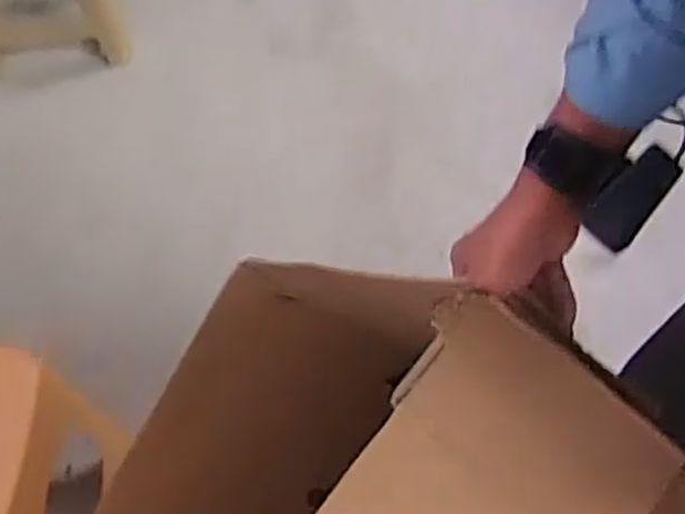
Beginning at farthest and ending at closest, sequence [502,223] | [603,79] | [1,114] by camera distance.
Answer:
1. [1,114]
2. [502,223]
3. [603,79]

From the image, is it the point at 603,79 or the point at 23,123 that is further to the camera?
the point at 23,123

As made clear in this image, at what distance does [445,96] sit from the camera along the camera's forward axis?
181.8 cm

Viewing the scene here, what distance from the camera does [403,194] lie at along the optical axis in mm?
1698

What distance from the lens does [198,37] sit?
1899 mm

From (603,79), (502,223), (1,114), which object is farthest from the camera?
(1,114)

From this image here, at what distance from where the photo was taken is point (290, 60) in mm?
1864

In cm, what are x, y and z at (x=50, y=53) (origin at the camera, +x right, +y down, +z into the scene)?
(-65.8, -45.8, 181.3)

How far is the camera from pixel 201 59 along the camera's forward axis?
188.3 centimetres

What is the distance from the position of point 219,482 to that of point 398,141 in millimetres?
920

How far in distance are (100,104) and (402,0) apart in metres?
0.749

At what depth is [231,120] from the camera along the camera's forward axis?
1.856 metres

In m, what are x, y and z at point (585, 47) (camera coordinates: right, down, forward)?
(0.150, -0.129, 0.487)

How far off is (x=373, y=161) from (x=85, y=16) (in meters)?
0.749

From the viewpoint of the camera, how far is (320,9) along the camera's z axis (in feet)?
6.240

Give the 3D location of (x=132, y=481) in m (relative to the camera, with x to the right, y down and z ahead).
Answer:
(-0.287, 0.306, 1.096)

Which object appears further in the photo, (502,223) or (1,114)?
(1,114)

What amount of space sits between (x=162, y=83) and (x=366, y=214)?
0.595m

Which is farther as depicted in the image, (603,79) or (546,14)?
(546,14)

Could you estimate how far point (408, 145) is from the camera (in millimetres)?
1775

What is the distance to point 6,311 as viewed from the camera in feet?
5.631

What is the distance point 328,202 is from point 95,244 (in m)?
0.539

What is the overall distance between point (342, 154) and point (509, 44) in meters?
0.471
